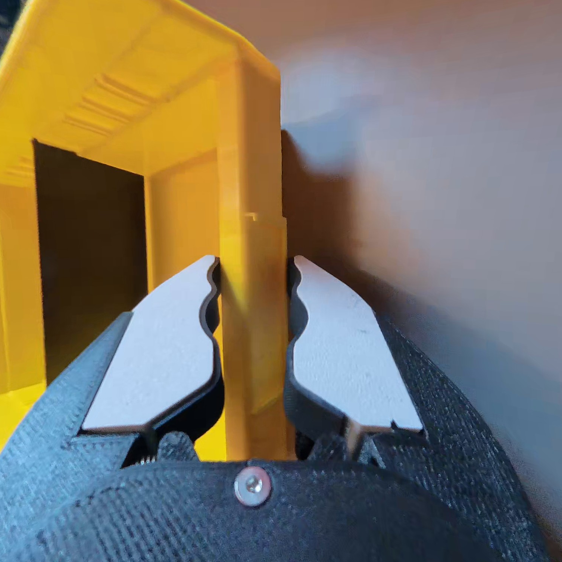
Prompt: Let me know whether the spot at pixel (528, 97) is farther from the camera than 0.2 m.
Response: no

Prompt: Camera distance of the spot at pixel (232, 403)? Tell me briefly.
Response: 0.125 m, roughly.

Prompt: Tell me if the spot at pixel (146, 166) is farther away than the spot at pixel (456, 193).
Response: yes

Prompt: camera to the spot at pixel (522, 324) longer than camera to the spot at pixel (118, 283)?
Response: no

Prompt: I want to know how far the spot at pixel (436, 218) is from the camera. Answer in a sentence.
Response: I'd estimate 0.122 m.

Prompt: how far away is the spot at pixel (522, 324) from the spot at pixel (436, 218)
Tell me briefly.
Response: Estimated: 0.046 m.

